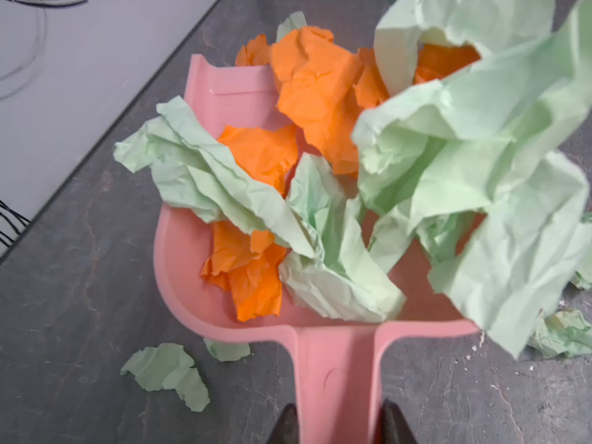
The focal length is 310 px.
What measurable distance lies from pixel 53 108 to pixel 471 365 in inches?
22.98

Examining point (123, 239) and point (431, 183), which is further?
point (123, 239)

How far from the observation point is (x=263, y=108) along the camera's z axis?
16.4 centimetres

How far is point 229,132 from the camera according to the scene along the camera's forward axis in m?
0.143

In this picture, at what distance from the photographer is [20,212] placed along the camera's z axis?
0.470 meters

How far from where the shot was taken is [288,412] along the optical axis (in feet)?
0.279

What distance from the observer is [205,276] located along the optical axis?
0.432ft

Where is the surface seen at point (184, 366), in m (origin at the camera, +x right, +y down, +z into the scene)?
(-0.099, 0.124, 0.294)

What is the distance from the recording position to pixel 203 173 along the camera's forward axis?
0.124m

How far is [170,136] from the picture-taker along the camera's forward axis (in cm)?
13.2

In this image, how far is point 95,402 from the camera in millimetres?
308

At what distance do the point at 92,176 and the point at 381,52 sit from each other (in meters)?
0.466

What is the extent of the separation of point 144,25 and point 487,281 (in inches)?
25.13

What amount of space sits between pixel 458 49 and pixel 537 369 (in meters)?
0.255

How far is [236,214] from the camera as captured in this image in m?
0.120

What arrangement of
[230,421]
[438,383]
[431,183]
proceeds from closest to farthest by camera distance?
[431,183], [438,383], [230,421]

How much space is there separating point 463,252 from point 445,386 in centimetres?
21.1

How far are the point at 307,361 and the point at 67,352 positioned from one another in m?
0.348

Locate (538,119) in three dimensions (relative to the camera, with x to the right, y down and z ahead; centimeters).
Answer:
(5.6, -2.2, 6.6)

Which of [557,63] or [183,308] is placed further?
[183,308]

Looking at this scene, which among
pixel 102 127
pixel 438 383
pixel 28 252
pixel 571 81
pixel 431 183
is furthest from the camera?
pixel 102 127

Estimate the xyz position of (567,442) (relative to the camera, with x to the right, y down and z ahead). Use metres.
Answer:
(0.202, 0.154, 0.194)

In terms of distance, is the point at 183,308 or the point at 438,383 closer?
the point at 183,308
